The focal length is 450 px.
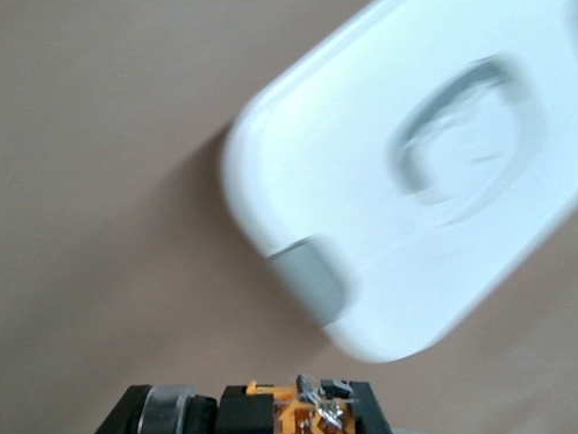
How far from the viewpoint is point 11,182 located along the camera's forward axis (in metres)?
0.36

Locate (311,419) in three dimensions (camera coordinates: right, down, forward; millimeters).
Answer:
(7, 60, 132)

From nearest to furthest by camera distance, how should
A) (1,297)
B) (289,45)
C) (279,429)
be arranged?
(279,429) < (1,297) < (289,45)

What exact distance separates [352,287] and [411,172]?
0.303ft

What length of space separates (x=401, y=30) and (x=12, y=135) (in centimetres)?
31.1

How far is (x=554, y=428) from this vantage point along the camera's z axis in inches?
26.55

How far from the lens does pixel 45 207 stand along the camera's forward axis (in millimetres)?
378

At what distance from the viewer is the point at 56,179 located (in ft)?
1.24

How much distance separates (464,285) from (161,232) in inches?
10.54

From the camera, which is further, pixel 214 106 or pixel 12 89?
pixel 214 106

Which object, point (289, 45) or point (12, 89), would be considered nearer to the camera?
point (12, 89)

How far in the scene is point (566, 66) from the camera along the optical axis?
378mm

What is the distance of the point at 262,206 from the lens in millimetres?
284

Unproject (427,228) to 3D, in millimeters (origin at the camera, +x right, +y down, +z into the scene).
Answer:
(103, 9, 337)

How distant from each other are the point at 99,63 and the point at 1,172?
0.396 ft

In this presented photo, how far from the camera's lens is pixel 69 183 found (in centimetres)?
38.2

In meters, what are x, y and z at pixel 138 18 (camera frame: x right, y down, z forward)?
(-0.128, -0.169, 0.384)

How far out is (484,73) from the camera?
1.126 feet

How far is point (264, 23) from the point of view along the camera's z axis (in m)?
0.42

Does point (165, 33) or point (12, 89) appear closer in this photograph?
point (12, 89)

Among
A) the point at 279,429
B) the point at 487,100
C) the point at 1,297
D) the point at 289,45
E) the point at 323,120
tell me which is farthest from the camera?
the point at 289,45

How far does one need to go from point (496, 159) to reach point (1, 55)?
397mm

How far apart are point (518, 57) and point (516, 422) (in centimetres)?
53.0
